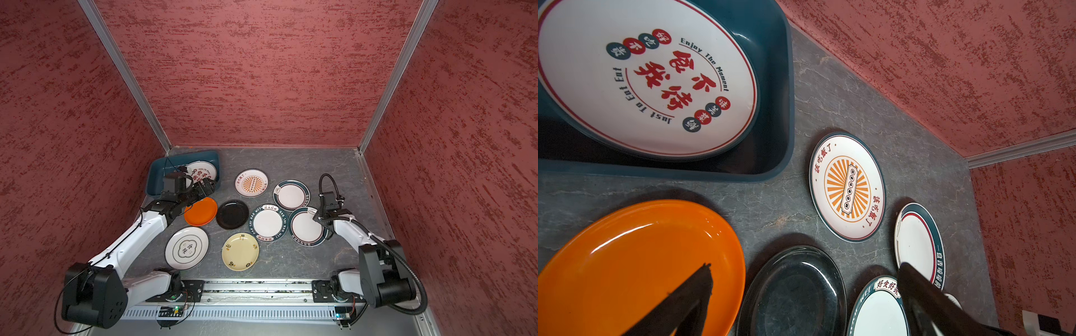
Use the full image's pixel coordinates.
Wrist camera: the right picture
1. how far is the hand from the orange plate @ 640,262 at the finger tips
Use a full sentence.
Right now, the orange plate @ 640,262 is 16.9 centimetres from the gripper tips.
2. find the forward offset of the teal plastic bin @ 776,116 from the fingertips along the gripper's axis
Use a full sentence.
Along the gripper's pointing direction, the teal plastic bin @ 776,116 lies ahead of the fingertips by 19.1 centimetres.
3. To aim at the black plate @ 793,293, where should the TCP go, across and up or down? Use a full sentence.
The planar move that aligns the end effector with the black plate @ 793,293 is 1.3 centimetres to the left and 15.6 centimetres down.
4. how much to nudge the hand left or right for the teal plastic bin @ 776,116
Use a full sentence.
The off-center distance of the teal plastic bin @ 776,116 from the gripper centerline is 3.5 centimetres to the left.
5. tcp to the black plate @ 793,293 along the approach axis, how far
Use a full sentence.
Measured along the approach axis, the fingertips are short of the black plate @ 793,293 by 8.7 centimetres.
